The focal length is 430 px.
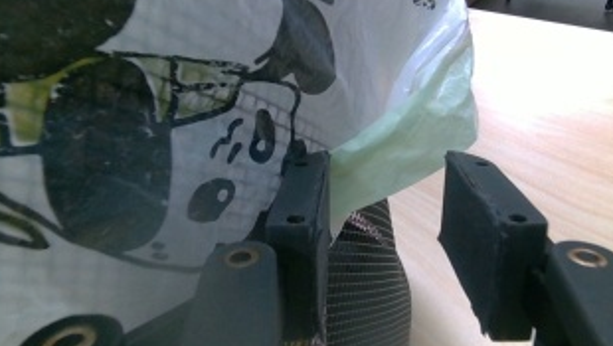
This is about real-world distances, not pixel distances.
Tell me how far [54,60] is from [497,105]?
0.39 metres

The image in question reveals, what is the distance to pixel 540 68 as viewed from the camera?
414mm

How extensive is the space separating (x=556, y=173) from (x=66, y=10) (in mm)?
335

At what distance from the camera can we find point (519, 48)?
1.481 ft

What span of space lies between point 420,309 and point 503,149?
0.540ft

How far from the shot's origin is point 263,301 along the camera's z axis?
59 millimetres

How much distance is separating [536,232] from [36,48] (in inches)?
3.57

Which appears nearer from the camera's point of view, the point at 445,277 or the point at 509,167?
the point at 445,277

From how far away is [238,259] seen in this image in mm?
72

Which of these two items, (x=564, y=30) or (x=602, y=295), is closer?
(x=602, y=295)

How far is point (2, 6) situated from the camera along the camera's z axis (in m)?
0.07

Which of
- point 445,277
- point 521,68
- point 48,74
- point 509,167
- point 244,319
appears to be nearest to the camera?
point 244,319

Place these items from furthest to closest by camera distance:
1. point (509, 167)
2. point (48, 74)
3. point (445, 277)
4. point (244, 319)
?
point (509, 167) → point (445, 277) → point (48, 74) → point (244, 319)

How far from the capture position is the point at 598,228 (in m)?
0.27

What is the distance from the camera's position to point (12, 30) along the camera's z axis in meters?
0.07

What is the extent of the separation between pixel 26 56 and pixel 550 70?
17.70 inches

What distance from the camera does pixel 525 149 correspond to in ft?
1.12

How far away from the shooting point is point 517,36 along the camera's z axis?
0.47m

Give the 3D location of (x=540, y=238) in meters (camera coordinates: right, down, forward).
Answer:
(0.040, 0.011, 0.070)

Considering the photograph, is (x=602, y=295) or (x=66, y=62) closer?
(x=602, y=295)

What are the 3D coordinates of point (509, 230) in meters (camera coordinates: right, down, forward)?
(0.034, 0.010, 0.070)

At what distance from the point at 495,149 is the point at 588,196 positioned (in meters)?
0.08

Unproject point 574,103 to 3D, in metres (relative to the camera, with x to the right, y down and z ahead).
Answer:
(0.242, -0.062, 0.363)
